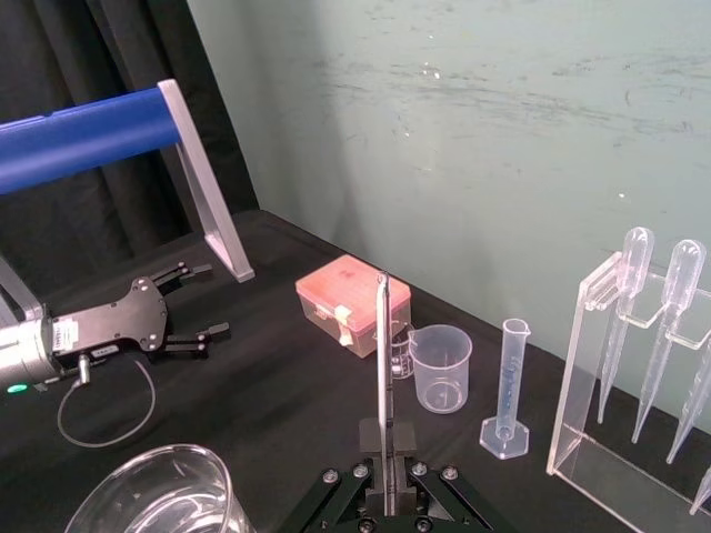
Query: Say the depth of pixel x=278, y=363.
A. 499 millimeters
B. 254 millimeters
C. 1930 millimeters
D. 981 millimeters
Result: A.
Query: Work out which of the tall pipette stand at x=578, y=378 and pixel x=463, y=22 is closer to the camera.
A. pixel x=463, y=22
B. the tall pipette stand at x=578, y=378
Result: B.
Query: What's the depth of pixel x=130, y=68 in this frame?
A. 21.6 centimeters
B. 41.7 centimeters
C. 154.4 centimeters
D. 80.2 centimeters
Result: D.
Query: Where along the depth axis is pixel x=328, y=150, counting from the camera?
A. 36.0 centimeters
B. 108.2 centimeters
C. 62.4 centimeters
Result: B.
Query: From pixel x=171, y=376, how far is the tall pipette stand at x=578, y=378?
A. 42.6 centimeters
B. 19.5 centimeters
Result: A.
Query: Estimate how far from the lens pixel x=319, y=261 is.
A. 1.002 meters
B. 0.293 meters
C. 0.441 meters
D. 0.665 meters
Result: D.
